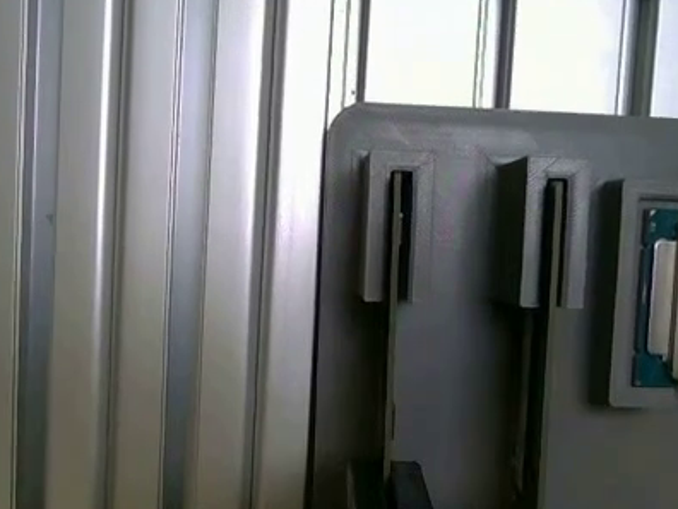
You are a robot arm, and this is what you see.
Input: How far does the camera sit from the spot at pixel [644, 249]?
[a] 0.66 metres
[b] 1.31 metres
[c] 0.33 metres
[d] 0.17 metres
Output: d
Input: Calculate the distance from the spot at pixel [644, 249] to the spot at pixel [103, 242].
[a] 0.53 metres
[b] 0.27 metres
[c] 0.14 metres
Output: c
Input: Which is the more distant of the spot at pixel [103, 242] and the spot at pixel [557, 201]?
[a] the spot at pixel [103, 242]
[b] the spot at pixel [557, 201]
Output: a
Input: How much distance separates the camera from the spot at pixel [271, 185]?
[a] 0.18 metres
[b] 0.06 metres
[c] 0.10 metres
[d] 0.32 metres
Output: a
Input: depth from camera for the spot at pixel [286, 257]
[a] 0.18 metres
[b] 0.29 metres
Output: a
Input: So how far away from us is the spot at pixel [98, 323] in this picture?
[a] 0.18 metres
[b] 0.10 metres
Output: a
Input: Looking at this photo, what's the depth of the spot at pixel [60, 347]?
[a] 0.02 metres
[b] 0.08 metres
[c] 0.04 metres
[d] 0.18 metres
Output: d
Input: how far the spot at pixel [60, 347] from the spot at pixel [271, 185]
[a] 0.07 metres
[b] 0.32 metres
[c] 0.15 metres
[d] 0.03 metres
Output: a
